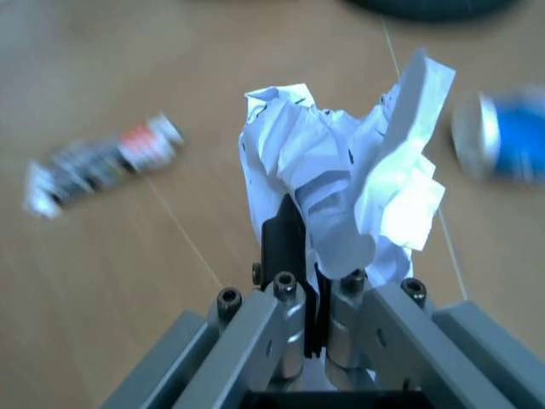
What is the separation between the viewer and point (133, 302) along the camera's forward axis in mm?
308

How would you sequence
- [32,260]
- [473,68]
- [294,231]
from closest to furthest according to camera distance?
[294,231]
[32,260]
[473,68]

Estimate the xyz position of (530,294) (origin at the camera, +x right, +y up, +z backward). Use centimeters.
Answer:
(27.4, -6.9, -28.4)

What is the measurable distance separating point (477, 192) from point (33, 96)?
0.704 meters

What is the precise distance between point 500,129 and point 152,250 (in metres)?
0.421

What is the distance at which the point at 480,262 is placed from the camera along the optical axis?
0.302m

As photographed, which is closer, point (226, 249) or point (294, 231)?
point (294, 231)

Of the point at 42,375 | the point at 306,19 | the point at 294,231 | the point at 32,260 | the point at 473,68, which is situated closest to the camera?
the point at 294,231

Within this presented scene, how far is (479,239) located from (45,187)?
53.9cm

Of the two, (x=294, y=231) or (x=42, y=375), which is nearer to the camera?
(x=294, y=231)

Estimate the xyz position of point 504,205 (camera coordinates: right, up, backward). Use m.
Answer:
(0.286, 0.001, -0.329)

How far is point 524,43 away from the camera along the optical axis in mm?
456

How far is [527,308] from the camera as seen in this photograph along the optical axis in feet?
0.913

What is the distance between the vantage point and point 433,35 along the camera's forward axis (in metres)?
0.481

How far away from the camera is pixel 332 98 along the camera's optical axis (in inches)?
16.88

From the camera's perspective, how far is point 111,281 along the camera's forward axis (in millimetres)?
321

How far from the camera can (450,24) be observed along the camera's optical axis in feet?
1.555

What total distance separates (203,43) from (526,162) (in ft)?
1.644

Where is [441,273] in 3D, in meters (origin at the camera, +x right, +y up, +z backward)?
(0.190, -0.055, -0.300)

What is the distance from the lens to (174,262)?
1.072ft

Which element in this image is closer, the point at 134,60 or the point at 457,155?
the point at 457,155

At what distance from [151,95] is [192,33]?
142 mm

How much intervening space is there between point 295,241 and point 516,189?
1.228 feet
